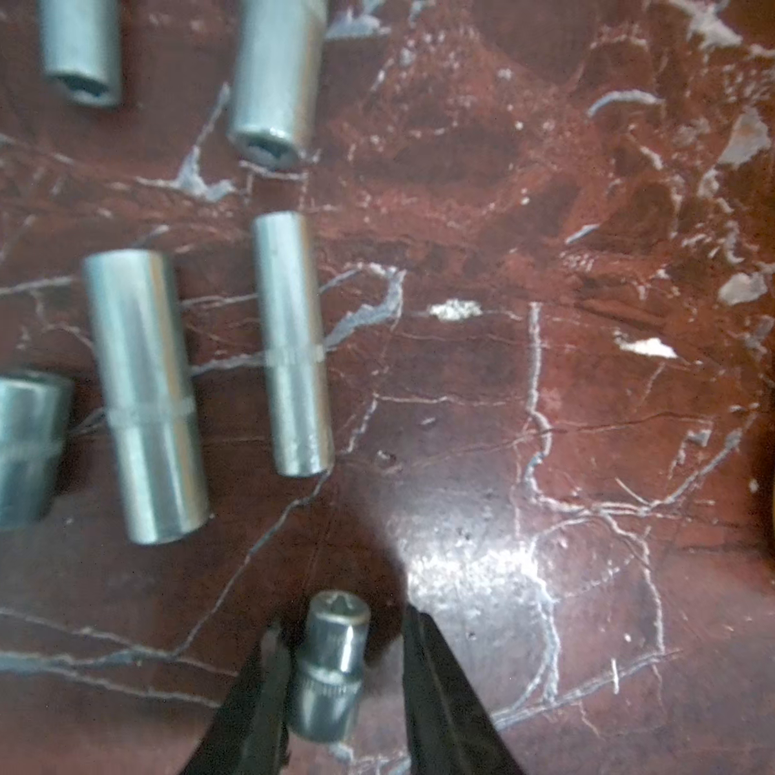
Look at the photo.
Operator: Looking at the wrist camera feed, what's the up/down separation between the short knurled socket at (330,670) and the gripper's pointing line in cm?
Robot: 0.1 cm down.
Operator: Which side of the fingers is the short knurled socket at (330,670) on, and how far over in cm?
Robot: 0.4 cm to the left.
